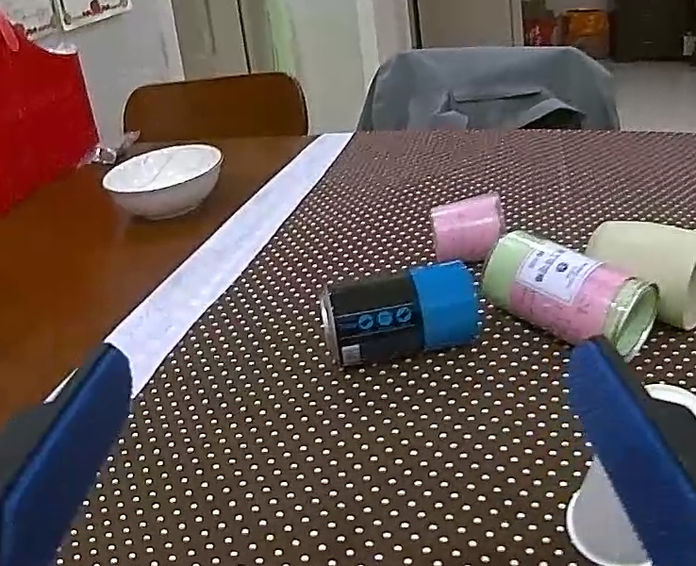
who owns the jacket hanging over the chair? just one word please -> unknown
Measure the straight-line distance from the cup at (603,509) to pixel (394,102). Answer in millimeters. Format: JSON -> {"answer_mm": 980}
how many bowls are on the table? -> there's one bowl on the table.
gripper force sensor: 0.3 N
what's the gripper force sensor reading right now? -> 0.3 N
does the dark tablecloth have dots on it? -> yes, it's covered in small light dots.
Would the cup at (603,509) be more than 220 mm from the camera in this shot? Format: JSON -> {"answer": true}
